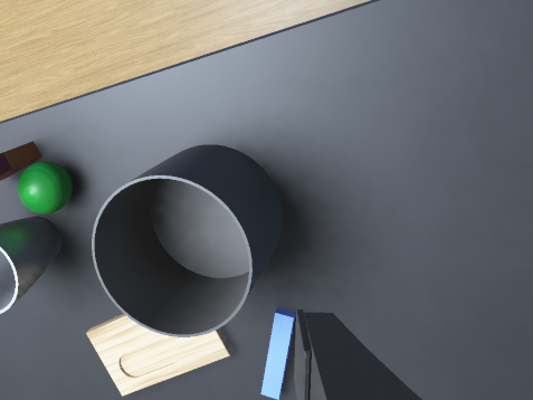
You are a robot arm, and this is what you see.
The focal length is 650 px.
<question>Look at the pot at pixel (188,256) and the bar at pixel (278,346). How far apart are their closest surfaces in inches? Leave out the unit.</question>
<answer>1.4</answer>
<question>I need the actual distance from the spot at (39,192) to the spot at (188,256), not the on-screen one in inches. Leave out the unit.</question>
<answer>5.0</answer>
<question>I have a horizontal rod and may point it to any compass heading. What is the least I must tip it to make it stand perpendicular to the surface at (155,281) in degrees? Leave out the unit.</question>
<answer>1</answer>
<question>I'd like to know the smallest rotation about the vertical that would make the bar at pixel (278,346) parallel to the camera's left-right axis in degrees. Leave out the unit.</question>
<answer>81</answer>
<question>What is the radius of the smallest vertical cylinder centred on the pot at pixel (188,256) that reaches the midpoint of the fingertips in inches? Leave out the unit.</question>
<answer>5.7</answer>
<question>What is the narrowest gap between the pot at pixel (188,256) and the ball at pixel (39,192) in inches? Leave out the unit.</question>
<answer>2.4</answer>
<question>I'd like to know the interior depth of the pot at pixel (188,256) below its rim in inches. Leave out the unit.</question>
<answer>3.5</answer>
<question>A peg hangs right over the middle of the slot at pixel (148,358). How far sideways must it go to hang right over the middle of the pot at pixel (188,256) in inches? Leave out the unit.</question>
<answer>5.7</answer>
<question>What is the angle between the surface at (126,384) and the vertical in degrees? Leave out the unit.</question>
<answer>90</answer>
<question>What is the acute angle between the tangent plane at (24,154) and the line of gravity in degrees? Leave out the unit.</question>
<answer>0</answer>
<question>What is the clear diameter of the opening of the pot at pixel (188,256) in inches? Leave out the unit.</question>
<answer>4.3</answer>
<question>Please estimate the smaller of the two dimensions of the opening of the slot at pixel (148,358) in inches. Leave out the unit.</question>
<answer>1.0</answer>
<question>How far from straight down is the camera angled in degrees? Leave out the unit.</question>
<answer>23</answer>
